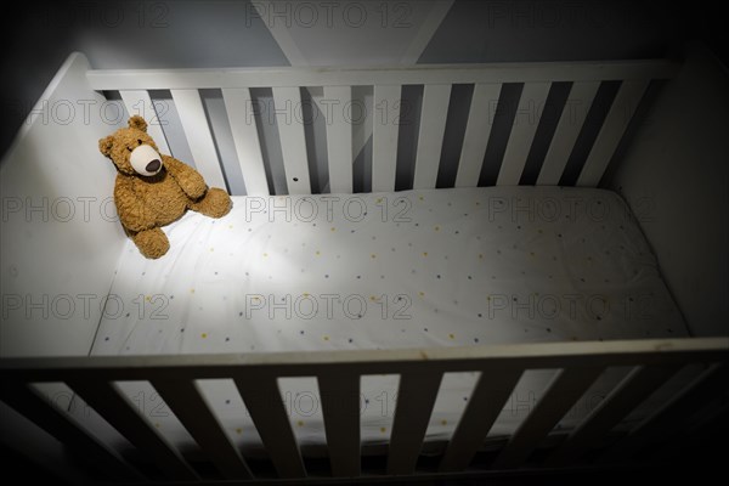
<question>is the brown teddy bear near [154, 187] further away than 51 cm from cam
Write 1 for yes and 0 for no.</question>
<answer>1</answer>
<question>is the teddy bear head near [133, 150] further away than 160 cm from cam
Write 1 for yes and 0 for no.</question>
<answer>0</answer>
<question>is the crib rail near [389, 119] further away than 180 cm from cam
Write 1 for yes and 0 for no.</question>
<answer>0</answer>
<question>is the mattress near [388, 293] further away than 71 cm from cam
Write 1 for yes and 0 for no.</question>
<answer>1</answer>
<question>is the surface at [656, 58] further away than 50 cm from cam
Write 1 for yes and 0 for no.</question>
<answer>1</answer>
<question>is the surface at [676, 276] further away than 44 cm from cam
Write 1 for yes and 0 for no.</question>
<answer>1</answer>
